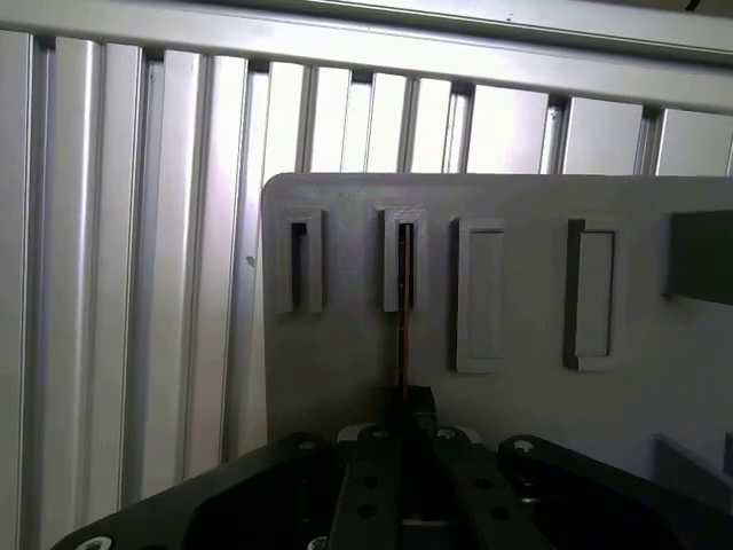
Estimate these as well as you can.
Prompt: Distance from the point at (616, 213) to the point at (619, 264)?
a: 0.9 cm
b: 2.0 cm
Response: b: 2.0 cm

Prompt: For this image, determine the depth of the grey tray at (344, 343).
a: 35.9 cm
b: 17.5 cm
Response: b: 17.5 cm

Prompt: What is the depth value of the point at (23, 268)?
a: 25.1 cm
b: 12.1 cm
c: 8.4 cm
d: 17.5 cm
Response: d: 17.5 cm

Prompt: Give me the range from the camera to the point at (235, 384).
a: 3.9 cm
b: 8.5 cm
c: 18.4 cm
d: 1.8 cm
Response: c: 18.4 cm

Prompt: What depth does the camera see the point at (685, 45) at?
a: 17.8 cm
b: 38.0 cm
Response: a: 17.8 cm

